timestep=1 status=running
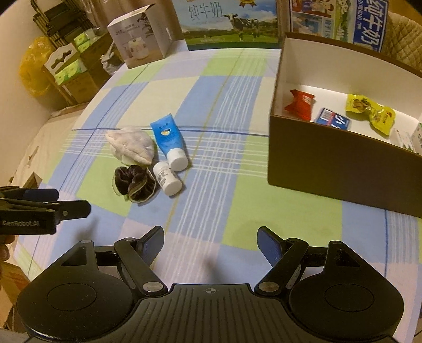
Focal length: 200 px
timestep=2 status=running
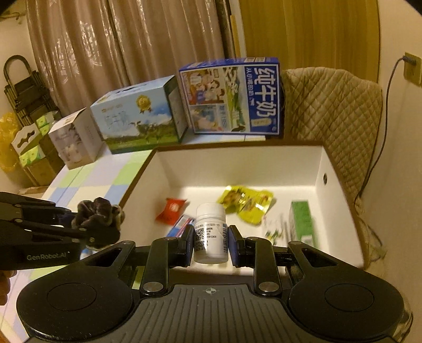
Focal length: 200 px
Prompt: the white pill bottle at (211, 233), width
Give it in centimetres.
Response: 2.1

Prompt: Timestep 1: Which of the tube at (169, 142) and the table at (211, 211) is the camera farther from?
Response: tube

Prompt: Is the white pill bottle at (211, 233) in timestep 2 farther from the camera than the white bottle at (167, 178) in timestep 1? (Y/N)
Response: N

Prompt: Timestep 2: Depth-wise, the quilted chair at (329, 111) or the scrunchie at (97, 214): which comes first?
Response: scrunchie

